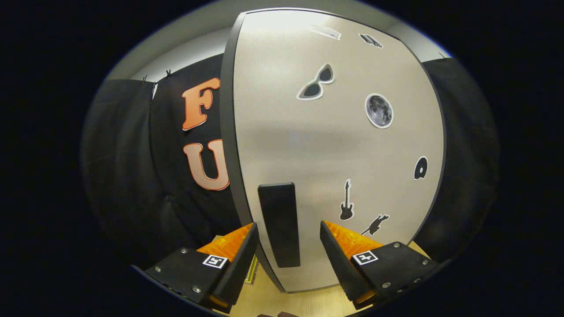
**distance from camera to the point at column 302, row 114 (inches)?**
Roughly 5.3 inches from the viewpoint.

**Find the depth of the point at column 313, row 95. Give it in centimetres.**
Close to 13.1 centimetres.

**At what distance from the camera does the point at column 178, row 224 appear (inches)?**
Approximately 25.6 inches.

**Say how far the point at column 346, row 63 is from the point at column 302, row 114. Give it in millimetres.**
About 102 millimetres, straight-line.

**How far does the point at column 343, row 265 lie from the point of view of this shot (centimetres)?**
That's 7.0 centimetres.

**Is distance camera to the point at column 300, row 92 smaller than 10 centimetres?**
No

